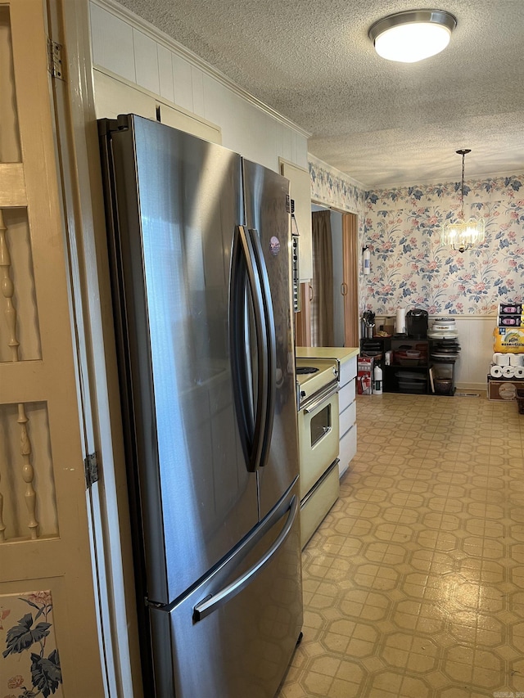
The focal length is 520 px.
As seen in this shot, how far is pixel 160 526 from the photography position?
126 cm

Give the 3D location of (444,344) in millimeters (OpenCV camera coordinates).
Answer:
(2055, -55, 5859)

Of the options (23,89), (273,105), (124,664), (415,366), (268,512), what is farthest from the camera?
(415,366)

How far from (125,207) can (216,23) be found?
1112mm

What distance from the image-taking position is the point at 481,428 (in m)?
4.64

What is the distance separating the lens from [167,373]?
1.23m

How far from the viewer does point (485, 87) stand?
2.62 meters

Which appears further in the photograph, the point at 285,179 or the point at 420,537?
the point at 420,537

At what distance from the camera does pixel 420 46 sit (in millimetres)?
2012

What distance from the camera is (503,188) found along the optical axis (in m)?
5.68

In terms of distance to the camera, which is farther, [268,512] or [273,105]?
[273,105]

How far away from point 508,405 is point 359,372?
5.22 ft

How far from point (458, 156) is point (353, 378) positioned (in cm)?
240

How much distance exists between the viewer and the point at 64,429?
112cm

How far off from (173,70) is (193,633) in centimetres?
199

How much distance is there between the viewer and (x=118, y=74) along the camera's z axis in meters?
1.76

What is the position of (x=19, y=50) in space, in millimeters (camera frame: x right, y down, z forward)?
(-480, -591, 1031)

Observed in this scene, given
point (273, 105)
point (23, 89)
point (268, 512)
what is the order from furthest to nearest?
point (273, 105) > point (268, 512) > point (23, 89)

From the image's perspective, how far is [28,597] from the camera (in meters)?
1.17

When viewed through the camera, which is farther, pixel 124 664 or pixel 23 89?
pixel 124 664

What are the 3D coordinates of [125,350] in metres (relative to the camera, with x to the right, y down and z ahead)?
(-0.32, 0.00, 1.23)

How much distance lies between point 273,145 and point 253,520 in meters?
2.19

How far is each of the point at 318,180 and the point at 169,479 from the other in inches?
157
